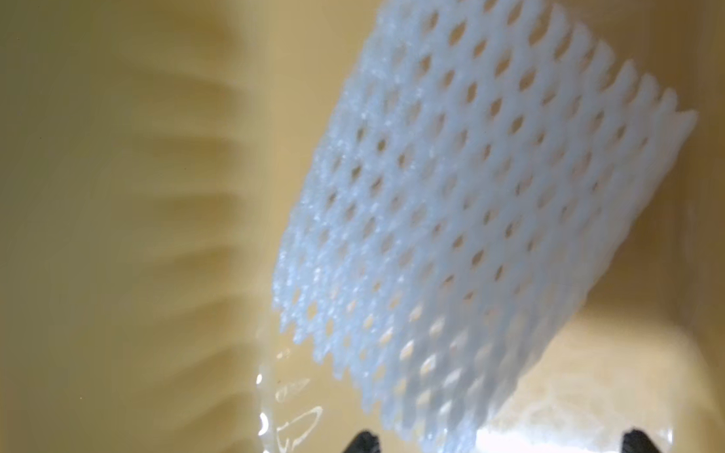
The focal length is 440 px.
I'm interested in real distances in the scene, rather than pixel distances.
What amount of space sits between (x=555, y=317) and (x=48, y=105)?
123 mm

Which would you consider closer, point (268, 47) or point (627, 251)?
point (627, 251)

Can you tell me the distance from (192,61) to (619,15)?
0.379 feet

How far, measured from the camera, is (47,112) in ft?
0.366

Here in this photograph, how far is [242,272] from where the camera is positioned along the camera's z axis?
6.19 inches

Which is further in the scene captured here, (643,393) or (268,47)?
(268,47)

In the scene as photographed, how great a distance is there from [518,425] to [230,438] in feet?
0.302

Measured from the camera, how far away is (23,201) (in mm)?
110

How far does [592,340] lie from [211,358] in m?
0.115

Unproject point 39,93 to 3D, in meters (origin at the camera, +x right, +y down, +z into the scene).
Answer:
(-0.062, -0.026, 0.110)

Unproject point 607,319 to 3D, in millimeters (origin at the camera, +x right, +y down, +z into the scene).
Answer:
(70, 25, 115)

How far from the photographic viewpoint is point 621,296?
112 millimetres

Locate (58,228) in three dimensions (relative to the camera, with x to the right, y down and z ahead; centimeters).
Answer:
(-6.2, 0.0, 11.6)

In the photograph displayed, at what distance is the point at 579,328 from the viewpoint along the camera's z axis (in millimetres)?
119

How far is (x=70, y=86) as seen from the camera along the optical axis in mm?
114

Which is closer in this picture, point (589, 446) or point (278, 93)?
point (589, 446)

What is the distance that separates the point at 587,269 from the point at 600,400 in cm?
4.1

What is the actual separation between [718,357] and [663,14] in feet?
0.288

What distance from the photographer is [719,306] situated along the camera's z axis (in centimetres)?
9.8

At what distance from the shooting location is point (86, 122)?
0.118m

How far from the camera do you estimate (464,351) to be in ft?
0.390
